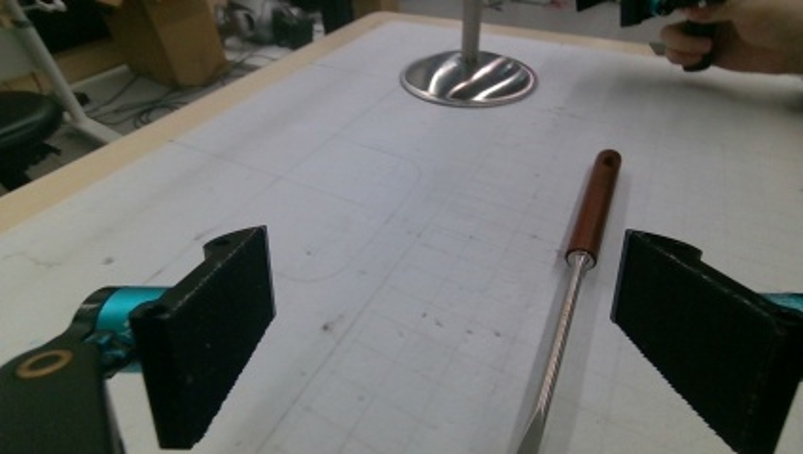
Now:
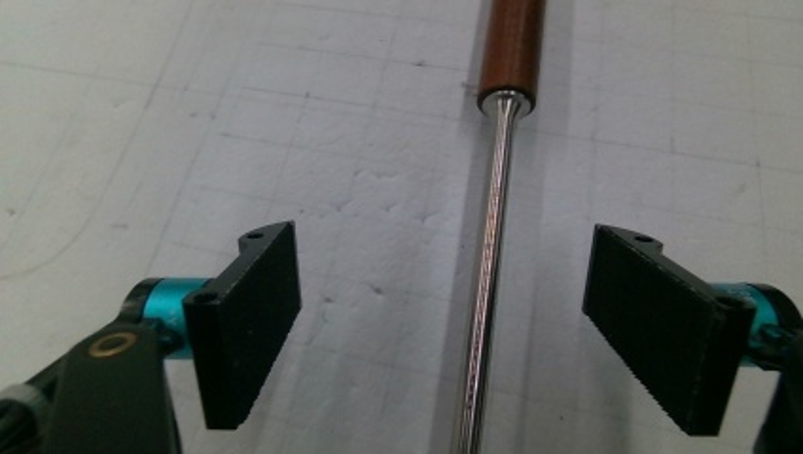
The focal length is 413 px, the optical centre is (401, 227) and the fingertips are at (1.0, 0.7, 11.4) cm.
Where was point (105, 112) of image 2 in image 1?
[363, 221]
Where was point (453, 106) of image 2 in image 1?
[550, 259]
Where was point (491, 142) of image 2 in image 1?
[570, 277]
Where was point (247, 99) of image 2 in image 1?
[438, 232]
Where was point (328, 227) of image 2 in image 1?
[474, 299]
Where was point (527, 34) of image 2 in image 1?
[597, 225]
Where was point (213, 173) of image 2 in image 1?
[415, 259]
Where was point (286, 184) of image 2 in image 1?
[454, 274]
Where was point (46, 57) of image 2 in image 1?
[338, 192]
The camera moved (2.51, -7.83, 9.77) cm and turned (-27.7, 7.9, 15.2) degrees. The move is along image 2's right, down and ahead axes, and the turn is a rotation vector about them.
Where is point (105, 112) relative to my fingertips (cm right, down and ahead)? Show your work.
In image 1: (363, 221)
Lens distortion: small
With the camera's turn undone = (363, 221) rotated by (27.7, -7.9, -15.2) degrees = (265, 23)
Shift in x = 265 − 105 = 160 px
Pixels from centre = 265 − 401 = -136 px
Depth = (focal length × move right − pixels from centre × move ahead) ÷ shift = (413 × 2.51 − (-136) × 9.77) ÷ 160 = (1036.63 − (-1328.72)) ÷ 160 = 2365.35 ÷ 160 = 14.8 cm
Right of the camera ≈ -10.8 cm
Down from the camera ≈ -4.2 cm
Offset = (right, down, depth) − fingertips = (-10.8, -4.2, 14.8) − (1.0, 0.7, 11.4) = (-11.8, -4.9, 3.4) cm
Between the fingers? no
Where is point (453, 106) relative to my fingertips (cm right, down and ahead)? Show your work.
In image 1: (550, 259)
Lens distortion: small
With the camera's turn undone = (550, 259) rotated by (27.7, -7.9, -15.2) degrees = (475, 17)
Shift in y = 17 − 106 = -89 px
Pixels from centre = 17 − 227 = -210 px
Depth = (focal length × move down − pixels from centre × move ahead) ÷ shift = (413 × (-7.83) − (-210) × 9.77) ÷ (-89) = (-3233.79 − (-2051.7)) ÷ (-89) = -1182.09 ÷ (-89) = 13.3 cm
Right of the camera = (x − centre x) × depth ÷ focal length = (453 − 401) × 13.3 ÷ 413 = 1.7 cm
Down from the camera = (y − centre y) × depth ÷ focal length = (106 − 227) × 13.3 ÷ 413 = -3.9 cm
Offset = (right, down, depth) − fingertips = (1.7, -3.9, 13.3) − (1.0, 0.7, 11.4) = (0.7, -4.6, 1.9) cm
Between the fingers? no
